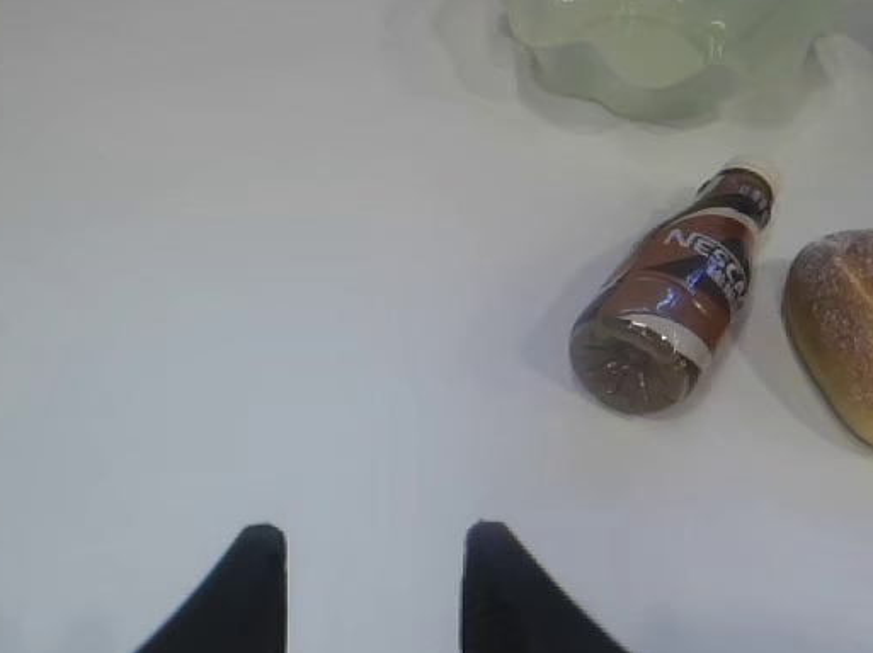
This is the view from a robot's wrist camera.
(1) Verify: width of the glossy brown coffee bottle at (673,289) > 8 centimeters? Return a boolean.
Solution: False
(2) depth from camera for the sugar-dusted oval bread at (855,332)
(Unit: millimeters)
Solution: 363 millimeters
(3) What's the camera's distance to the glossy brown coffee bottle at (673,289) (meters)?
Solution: 0.366 meters
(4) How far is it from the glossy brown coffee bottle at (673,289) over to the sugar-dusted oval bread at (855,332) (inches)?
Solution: 3.1 inches
